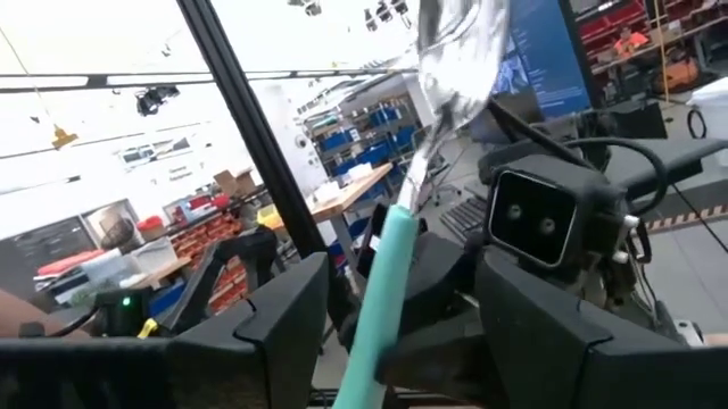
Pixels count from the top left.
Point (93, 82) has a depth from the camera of 317 cm.
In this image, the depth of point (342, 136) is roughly 437 cm.
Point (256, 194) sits 364 cm from the camera.
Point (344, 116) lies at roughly 455 cm from the camera.
